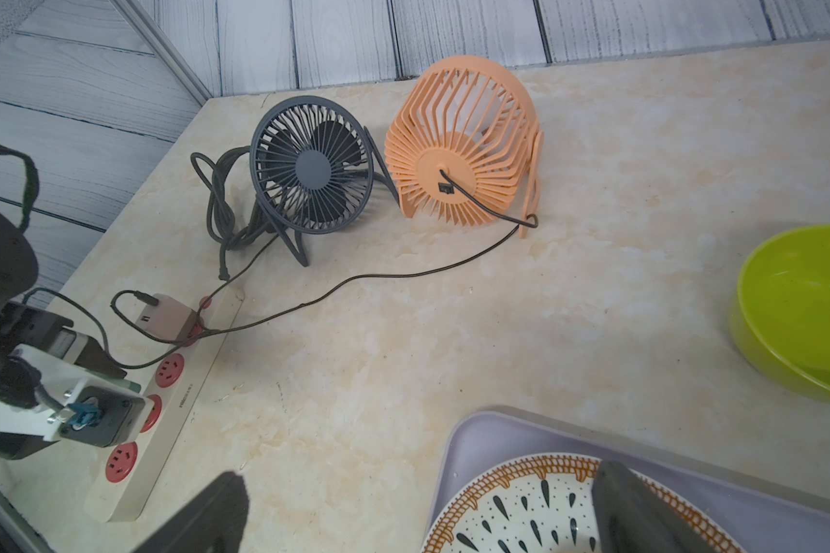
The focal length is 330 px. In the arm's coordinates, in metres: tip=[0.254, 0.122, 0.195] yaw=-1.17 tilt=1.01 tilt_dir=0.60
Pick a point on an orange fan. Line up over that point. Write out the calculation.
Orange fan: at (466, 123)
Going straight down, the gripper lands at: (474, 487)
Offset right in the image ~ 0.028 m, after correcting for the viewing angle (in raw pixels, the point is left of the landing spot)
Offset up in the image ~ 0.256 m
Image right, in the arm's axes = (cos(yaw), sin(yaw)) = (cos(-1.17), sin(-1.17)) = (0.390, -0.921)
Image up, in the arm's axes = (-sin(yaw), cos(yaw)) = (0.921, 0.390)
Move = offset right * image right + offset up * image up = 0.028 * (0.390, -0.921) + 0.256 * (0.921, 0.390) = (0.247, 0.074) m
Target = tip + move = (0.254, 0.122) + (0.247, 0.074) = (0.501, 0.196) m
Distance to move = sqrt(0.247**2 + 0.074**2) = 0.258 m
Already lined up (within 0.02 m)? 0.258 >= 0.02, so no
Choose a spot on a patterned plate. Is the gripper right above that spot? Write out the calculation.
Patterned plate: at (520, 515)
Going straight down, the gripper lands at: (474, 487)
Offset right in the image ~ 0.027 m
Offset up in the image ~ -0.015 m
Image right, in the arm's axes = (cos(yaw), sin(yaw)) = (cos(-1.17), sin(-1.17)) = (0.390, -0.921)
Image up, in the arm's axes = (-sin(yaw), cos(yaw)) = (0.921, 0.390)
Move = offset right * image right + offset up * image up = 0.027 * (0.390, -0.921) + (-0.015) * (0.921, 0.390) = (-0.003, -0.031) m
Target = tip + move = (0.254, 0.122) + (-0.003, -0.031) = (0.251, 0.091) m
Distance to move = sqrt((-0.003)**2 + (-0.031)**2) = 0.031 m
Lined up (within 0.02 m)? 0.031 >= 0.02, so no
